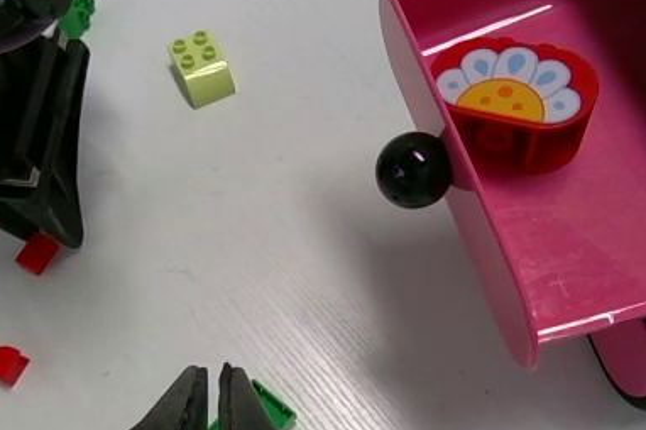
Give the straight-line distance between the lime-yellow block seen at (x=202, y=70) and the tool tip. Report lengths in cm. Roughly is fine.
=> 36 centimetres.
